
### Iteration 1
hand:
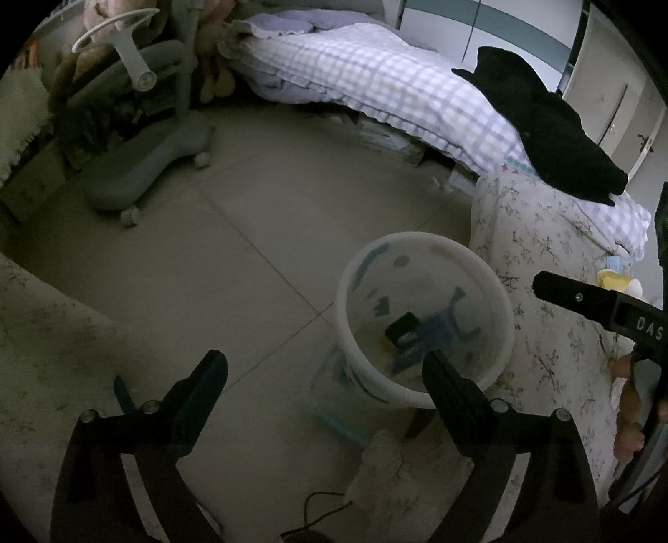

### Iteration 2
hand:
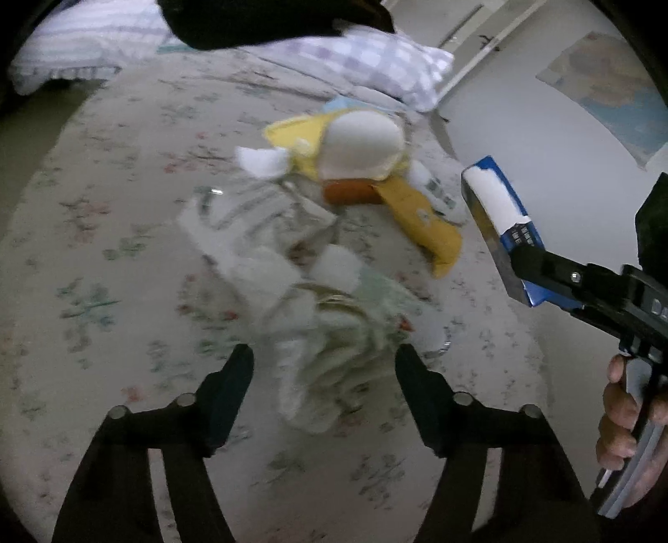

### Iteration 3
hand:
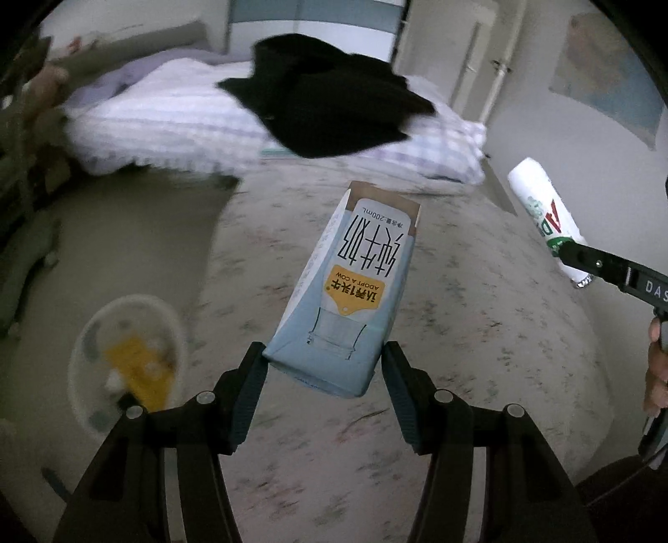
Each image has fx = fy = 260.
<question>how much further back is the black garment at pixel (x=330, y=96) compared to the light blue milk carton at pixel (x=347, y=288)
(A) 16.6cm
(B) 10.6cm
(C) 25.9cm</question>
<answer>C</answer>
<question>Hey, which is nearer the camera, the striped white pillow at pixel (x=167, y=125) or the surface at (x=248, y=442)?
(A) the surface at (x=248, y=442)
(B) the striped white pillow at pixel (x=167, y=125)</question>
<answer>A</answer>
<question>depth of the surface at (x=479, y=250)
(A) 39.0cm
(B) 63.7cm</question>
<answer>A</answer>
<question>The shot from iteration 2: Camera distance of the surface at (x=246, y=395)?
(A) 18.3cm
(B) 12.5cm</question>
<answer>B</answer>
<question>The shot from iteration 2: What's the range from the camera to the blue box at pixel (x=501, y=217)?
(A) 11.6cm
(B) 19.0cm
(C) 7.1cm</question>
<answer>A</answer>
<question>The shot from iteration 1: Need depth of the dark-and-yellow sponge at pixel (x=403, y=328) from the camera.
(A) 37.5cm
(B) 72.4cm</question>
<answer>A</answer>
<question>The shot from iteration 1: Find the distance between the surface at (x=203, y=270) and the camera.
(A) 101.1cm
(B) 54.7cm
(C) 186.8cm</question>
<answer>B</answer>
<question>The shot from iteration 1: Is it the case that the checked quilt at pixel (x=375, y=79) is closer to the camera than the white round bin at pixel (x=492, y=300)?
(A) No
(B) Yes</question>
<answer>A</answer>
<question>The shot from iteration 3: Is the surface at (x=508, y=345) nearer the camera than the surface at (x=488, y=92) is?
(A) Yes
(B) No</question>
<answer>A</answer>
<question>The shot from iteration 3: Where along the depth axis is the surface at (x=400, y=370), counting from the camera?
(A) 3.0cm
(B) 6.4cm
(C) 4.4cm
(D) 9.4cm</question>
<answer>D</answer>
